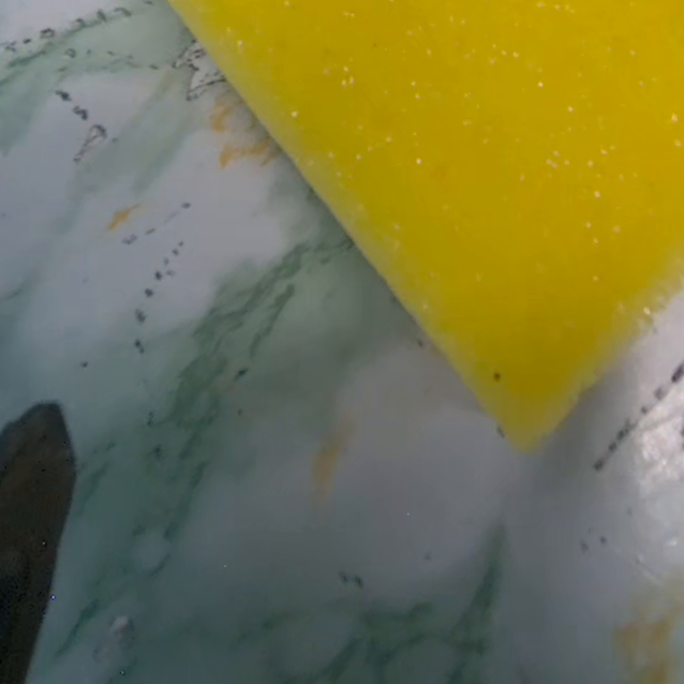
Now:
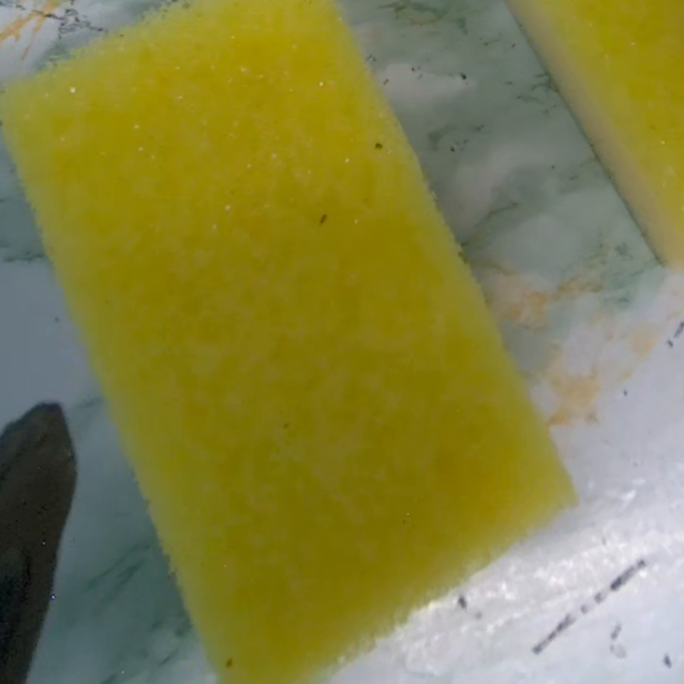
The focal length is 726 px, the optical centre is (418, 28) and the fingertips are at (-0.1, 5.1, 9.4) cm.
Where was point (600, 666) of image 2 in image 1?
[673, 468]
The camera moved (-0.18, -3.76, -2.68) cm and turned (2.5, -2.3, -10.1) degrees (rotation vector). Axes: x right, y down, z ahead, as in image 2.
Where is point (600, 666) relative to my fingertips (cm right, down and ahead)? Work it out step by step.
Match in image 1: (673, 468)
Lens distortion: small, but non-square pixels can throw off triangulation
Depth ≈ 14.4 cm
Right of the camera ≈ 3.6 cm
Down from the camera ≈ 11.9 cm
From the fingertips = (right, down, depth) - fingertips = (3.6, 11.9, 14.4) - (-0.1, 5.1, 9.4) = (3.7, 6.8, 5.0) cm
Would the fingertips close on that exact spot? no
